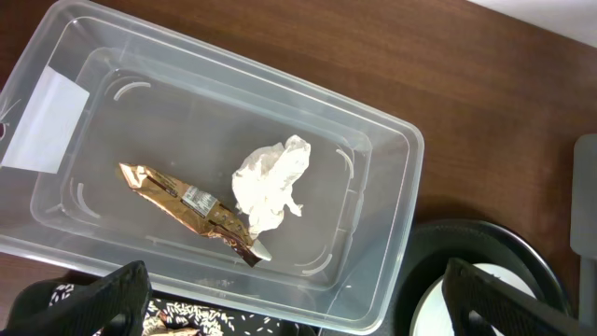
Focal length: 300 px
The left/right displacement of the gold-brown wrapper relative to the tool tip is 10.6 centimetres left.
